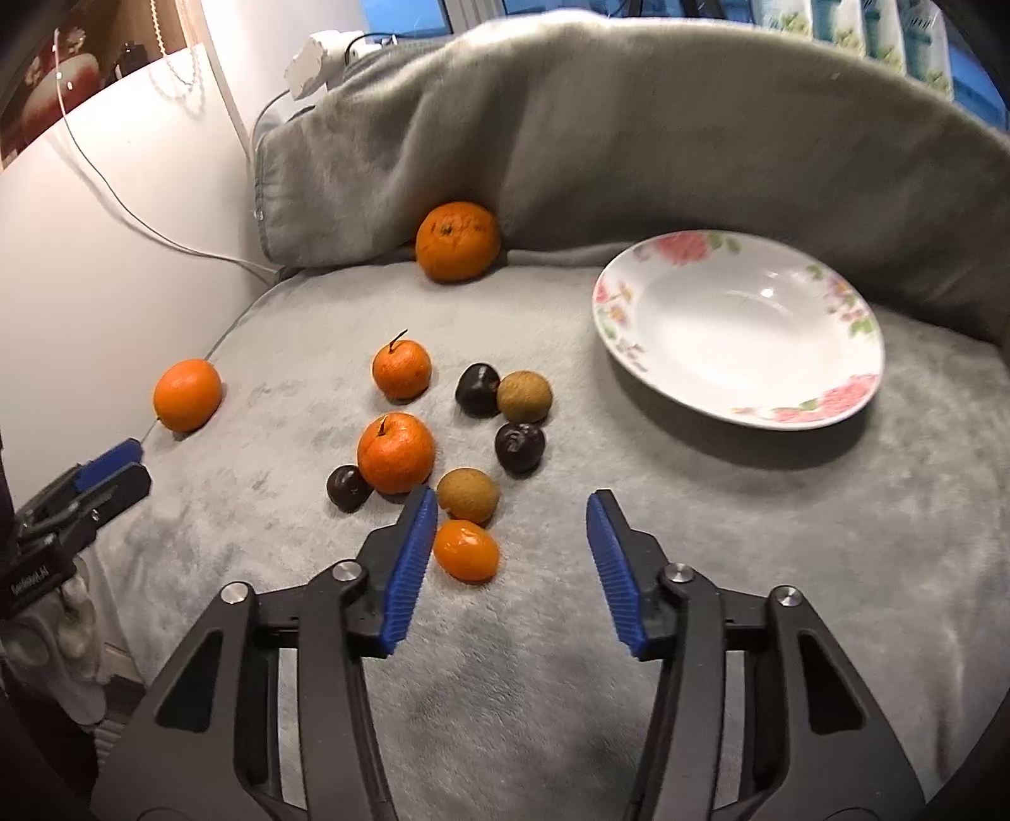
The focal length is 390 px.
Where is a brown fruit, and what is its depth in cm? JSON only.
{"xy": [468, 494], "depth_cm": 16.2}
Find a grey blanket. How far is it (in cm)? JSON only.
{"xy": [513, 705], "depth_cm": 11.0}
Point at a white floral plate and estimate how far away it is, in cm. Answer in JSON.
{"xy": [738, 326], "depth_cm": 20.9}
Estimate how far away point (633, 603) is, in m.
0.070
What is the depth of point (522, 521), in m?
0.165
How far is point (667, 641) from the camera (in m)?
0.061
